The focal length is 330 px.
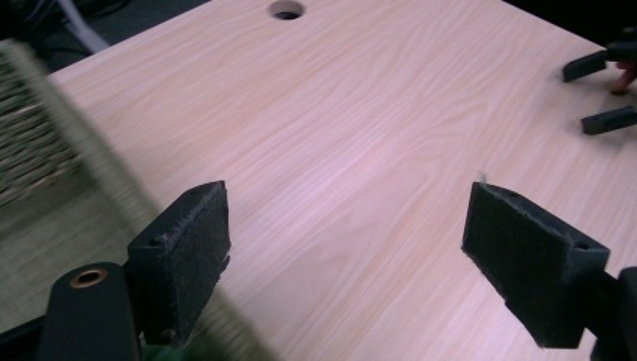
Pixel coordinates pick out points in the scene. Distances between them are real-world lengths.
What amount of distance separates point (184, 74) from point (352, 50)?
0.655 feet

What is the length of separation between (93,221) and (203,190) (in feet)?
0.764

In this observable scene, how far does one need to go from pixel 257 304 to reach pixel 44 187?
0.211 metres

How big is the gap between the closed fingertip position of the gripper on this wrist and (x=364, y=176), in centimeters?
19.3

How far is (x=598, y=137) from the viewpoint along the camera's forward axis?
34.6 cm

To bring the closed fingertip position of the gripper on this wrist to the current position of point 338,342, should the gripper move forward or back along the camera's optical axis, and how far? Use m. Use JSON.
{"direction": "forward", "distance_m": 0.117}

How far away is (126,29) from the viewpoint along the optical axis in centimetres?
146.8

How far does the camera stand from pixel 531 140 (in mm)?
338

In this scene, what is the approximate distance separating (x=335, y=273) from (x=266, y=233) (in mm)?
64

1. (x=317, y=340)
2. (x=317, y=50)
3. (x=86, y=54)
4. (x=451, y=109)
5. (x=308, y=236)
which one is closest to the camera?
(x=317, y=340)

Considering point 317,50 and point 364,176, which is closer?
point 364,176

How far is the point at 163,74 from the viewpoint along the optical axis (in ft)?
1.190

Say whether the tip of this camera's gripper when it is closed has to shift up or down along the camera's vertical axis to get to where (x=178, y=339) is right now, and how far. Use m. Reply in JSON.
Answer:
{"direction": "down", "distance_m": 0.026}

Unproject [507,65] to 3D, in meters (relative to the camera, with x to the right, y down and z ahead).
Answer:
(0.232, -0.142, 0.400)

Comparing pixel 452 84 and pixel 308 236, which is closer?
pixel 308 236

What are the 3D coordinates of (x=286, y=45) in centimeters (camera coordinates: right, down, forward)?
(-4.0, -16.5, 39.9)

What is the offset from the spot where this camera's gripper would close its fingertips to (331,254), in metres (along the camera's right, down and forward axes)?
(0.001, 0.052, 0.149)

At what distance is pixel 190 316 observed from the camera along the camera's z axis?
0.073m

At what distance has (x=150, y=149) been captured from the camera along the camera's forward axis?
308 millimetres

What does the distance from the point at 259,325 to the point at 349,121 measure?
21.0 centimetres

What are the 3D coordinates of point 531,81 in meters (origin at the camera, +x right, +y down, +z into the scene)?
(0.254, -0.118, 0.387)

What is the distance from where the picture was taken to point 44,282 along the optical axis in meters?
0.238

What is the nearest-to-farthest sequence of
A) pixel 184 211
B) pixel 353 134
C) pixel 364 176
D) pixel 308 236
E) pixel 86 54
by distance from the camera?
pixel 184 211
pixel 308 236
pixel 364 176
pixel 353 134
pixel 86 54

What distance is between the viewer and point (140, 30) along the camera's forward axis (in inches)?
57.71

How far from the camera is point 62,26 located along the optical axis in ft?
4.791

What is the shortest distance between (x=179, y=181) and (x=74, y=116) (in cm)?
11.6

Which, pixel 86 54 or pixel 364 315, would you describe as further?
pixel 86 54
